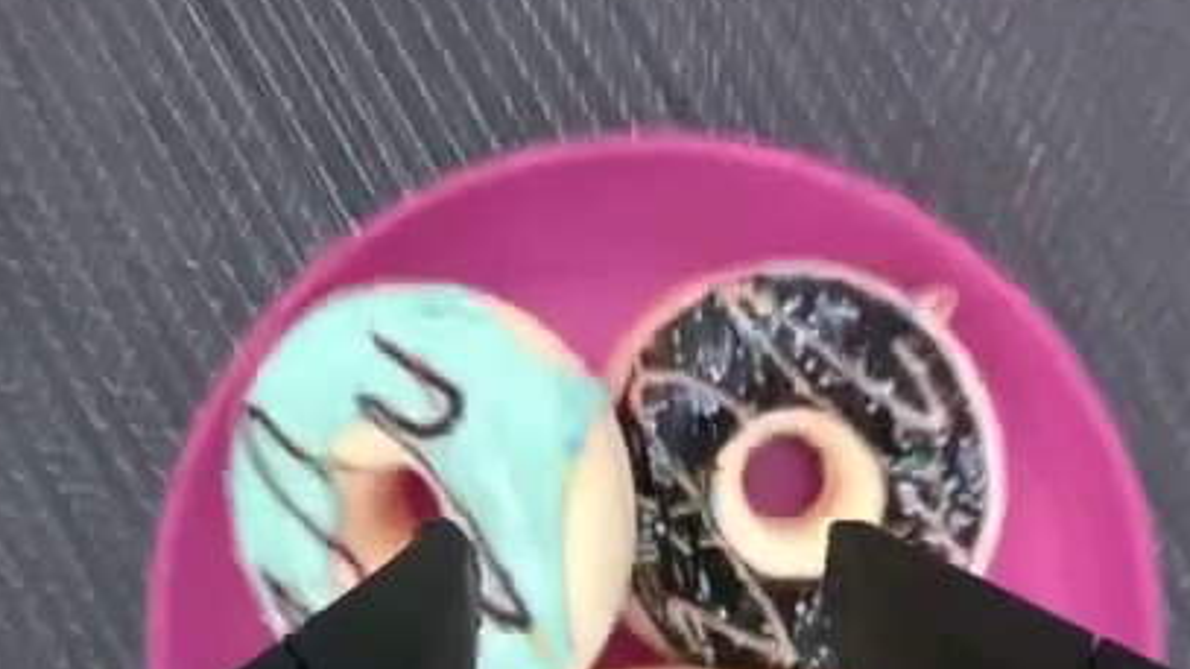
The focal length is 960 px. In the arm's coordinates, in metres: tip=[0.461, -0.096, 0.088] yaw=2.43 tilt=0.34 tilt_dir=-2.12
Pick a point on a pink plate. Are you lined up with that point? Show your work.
Pink plate: pixel (1030, 419)
Going straight down, the gripper lands at: (644, 489)
Error right in the image ≈ 0.075 m
Error up in the image ≈ 0.013 m
Image right, in the arm's axes = (cos(yaw), sin(yaw)) = (cos(2.43), sin(2.43)) = (-0.757, 0.653)
Image up, in the arm's axes = (-sin(yaw), cos(yaw)) = (-0.653, -0.757)
Move = error right × image right + error up × image up = 0.075 × (-0.757, 0.653) + 0.013 × (-0.653, -0.757) = (-0.065, 0.039) m
New position = tip + move = (0.461, -0.096) + (-0.065, 0.039) = (0.396, -0.057) m
Distance to move = √((-0.065)² + 0.039²) = 0.076 m
Lined up (within 0.02 m)? 0.076 ≥ 0.02, so no
